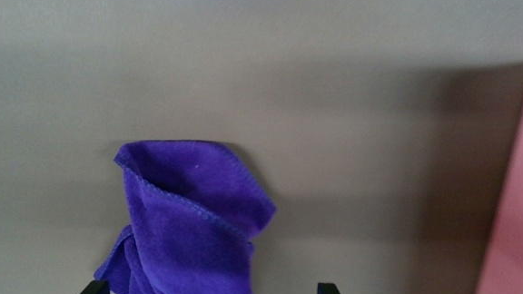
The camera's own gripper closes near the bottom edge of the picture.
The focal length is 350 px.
<question>What is the two-direction offset between the gripper axis and the cloth at (193, 252)?</question>
<answer>Left by 1.4 cm, up by 0.7 cm</answer>
<question>6.8 cm forward along the gripper axis — would that still leave it short of the cloth at (193, 252)?</question>
<answer>No</answer>
